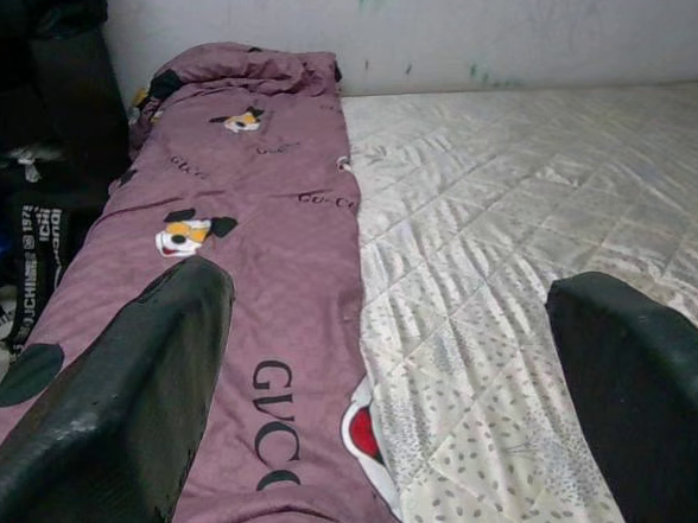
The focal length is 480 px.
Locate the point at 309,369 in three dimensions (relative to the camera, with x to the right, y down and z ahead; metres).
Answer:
(-0.044, 0.119, 0.535)

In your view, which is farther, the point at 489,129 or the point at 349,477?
the point at 489,129

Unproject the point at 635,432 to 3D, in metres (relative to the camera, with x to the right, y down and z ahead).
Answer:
(0.044, 0.026, 0.074)

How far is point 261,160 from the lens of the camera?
3.218 ft

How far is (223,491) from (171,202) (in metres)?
0.573

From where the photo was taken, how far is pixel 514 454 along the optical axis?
48.3 cm

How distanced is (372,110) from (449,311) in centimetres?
79.6

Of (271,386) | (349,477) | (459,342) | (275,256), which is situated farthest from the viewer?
(275,256)

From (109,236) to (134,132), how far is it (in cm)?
65.5

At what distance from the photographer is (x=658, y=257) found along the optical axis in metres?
0.745

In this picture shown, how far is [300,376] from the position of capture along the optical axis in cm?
52.8

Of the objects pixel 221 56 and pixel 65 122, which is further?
pixel 221 56

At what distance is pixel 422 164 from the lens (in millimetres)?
1023

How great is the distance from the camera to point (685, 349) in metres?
0.068

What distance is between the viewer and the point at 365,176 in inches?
38.64

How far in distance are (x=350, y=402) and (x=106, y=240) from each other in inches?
20.34

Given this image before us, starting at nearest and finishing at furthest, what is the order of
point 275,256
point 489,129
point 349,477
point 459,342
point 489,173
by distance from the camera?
point 349,477 → point 459,342 → point 275,256 → point 489,173 → point 489,129

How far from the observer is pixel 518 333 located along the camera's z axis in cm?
61.8

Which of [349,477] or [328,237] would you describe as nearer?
[349,477]

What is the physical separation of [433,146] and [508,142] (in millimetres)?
175

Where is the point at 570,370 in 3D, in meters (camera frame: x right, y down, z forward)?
(0.044, 0.022, 0.096)

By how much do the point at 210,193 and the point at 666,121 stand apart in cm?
112.4

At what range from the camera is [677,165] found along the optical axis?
1004 mm
